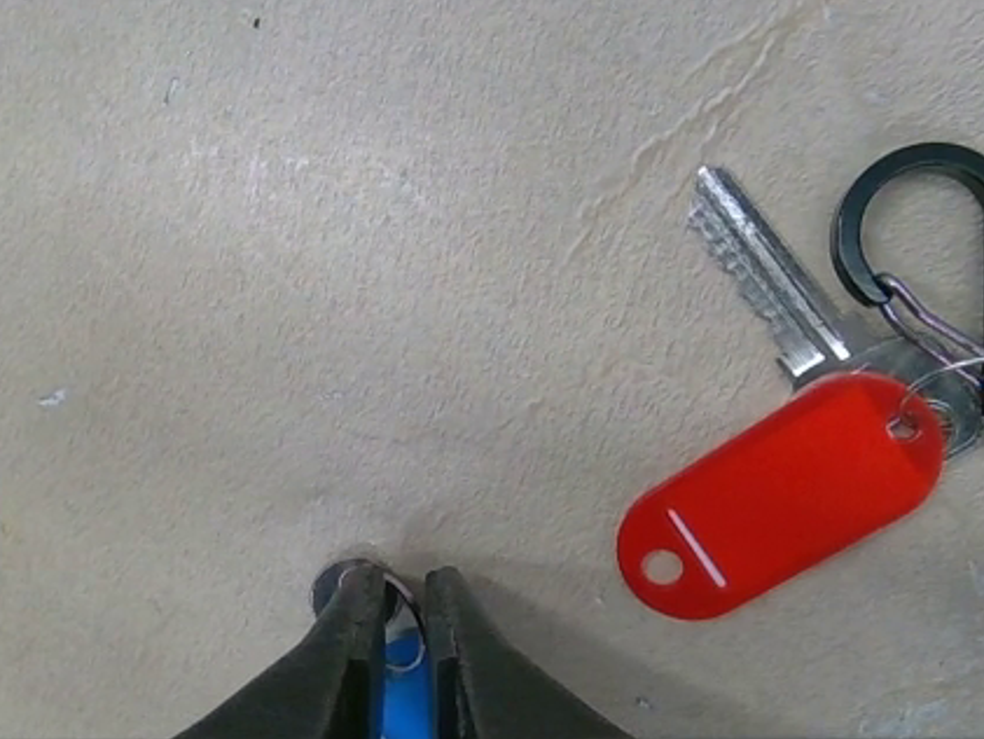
[request] If each object's y is its pixel distance from the top edge of the image, which is farther from zero, the red-headed key at (x=849, y=454) or the silver key at (x=819, y=337)? Answer in JSON.
[reply] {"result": "the red-headed key"}
[request] Imagine wiping the image blank with a sideways stroke beginning at the right border. Does the silver key at (x=819, y=337) vanish ahead of the centre point? Answer in JSON.
[reply] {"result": "yes"}
